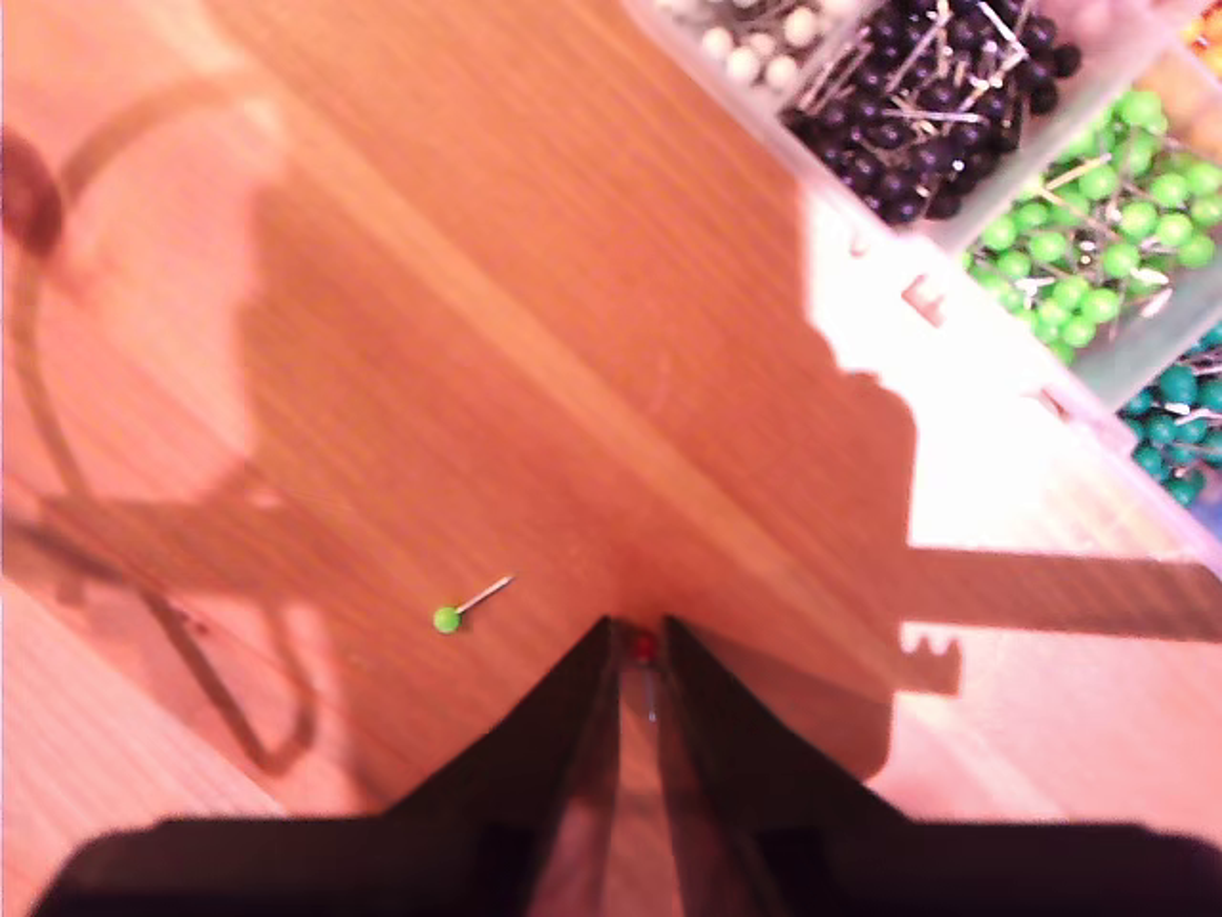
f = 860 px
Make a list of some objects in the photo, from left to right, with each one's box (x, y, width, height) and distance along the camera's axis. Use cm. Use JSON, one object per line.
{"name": "teal ball-head pin", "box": [433, 575, 81, 59], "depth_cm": 13.4}
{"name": "green ball-head pin", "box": [433, 606, 29, 28], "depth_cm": 13.4}
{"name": "green ball-head pin", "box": [981, 216, 37, 36], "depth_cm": 10.0}
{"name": "green ball-head pin", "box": [1027, 231, 42, 33], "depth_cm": 10.0}
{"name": "green ball-head pin", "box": [1050, 275, 40, 36], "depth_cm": 10.1}
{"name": "green ball-head pin", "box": [1060, 315, 36, 35], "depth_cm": 10.3}
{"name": "green ball-head pin", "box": [1081, 288, 40, 37], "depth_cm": 10.0}
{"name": "green ball-head pin", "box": [1115, 90, 48, 36], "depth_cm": 9.5}
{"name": "green ball-head pin", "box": [1117, 201, 42, 42], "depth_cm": 9.7}
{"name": "green ball-head pin", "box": [1149, 172, 41, 36], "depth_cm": 9.7}
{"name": "green ball-head pin", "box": [1155, 212, 40, 36], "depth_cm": 9.8}

